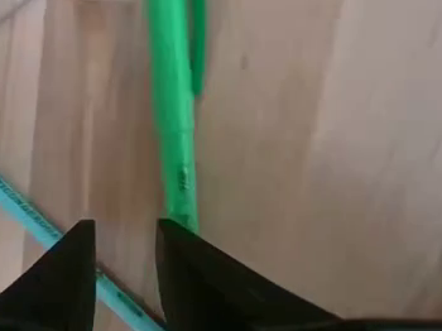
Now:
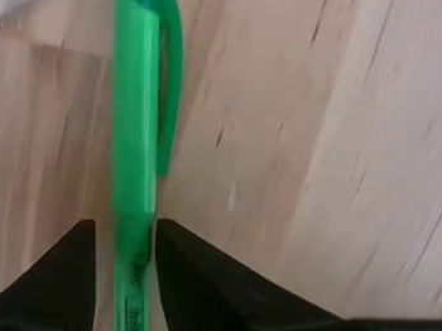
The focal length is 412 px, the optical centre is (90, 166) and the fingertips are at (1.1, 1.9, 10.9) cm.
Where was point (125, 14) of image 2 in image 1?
out of view
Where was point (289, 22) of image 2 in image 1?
out of view
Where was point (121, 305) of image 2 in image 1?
[172, 213]
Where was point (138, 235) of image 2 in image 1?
[181, 147]
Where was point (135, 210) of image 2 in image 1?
[176, 127]
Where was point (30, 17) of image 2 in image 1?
out of view
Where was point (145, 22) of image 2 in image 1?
out of view
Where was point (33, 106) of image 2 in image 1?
[81, 54]
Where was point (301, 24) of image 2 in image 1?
out of view
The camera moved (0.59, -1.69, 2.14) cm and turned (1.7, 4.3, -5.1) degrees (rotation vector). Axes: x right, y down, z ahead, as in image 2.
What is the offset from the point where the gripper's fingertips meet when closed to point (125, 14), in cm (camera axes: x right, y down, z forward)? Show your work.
Match in image 1: out of view, so can't triangulate
Estimated depth ≈ 10.0 cm
Right of the camera = (x − centre x) × depth / focal length = (125 − 90) × 10.0 / 412 = 0.8 cm
Down from the camera = (y − centre y) × depth / focal length = (14 − 166) × 10.0 / 412 = -3.7 cm
Offset = (right, down, depth) − fingertips = (0.8, -3.7, 10.0) − (1.1, 1.9, 10.9) = (-0.3, -5.6, -0.9) cm
Would closing now pinch that exact spot? no
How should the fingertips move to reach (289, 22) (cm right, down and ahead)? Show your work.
Match in image 1: out of view, so can't triangulate
Estimated depth ≈ 10.4 cm
Right of the camera = (x − centre x) × depth / focal length = (289 − 90) × 10.4 / 412 = 5.0 cm
Down from the camera = (y − centre y) × depth / focal length = (22 − 166) × 10.4 / 412 = -3.6 cm
Offset = (right, down, depth) − fingertips = (5.0, -3.6, 10.4) − (1.1, 1.9, 10.9) = (3.9, -5.5, -0.5) cm
Would closing now pinch that exact spot? no
